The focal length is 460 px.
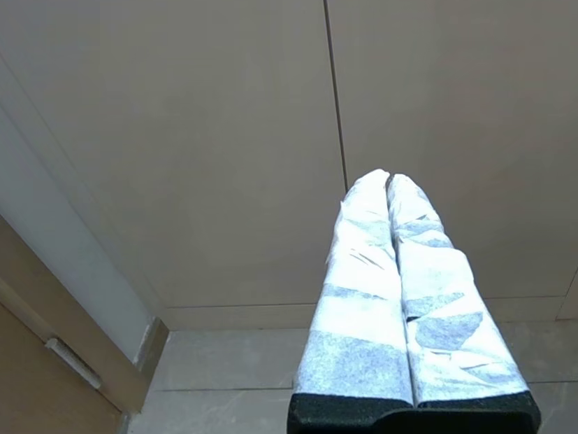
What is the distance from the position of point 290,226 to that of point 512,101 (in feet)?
1.438

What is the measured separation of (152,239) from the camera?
36.18 inches

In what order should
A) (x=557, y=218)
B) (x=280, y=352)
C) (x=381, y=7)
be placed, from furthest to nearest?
(x=280, y=352)
(x=557, y=218)
(x=381, y=7)

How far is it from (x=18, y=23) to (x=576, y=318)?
1178 mm

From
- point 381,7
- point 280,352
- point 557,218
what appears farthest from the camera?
point 280,352

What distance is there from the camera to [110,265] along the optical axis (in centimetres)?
97.7

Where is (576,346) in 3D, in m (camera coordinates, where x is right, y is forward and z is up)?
(0.641, 0.942, -0.290)

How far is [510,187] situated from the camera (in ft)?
2.408

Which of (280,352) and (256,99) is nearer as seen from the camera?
(256,99)

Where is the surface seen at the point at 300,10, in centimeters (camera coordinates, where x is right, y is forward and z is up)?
(1.5, 56.9, 25.9)

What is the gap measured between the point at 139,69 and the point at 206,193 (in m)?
0.239

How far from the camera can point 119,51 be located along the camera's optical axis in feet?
2.090

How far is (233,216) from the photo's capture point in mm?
854

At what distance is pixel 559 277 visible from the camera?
0.891 m

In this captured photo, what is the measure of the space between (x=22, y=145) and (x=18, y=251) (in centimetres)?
16.4

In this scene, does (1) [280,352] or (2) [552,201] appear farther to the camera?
(1) [280,352]

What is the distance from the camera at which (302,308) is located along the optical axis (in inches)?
41.69

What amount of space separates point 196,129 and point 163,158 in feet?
0.287

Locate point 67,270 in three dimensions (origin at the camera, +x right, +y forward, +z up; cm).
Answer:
(-38.0, 83.9, -9.2)

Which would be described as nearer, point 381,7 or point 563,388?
point 381,7

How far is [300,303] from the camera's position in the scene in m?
1.047

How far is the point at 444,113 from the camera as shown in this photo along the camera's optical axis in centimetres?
65.1

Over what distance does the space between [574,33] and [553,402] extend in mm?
731
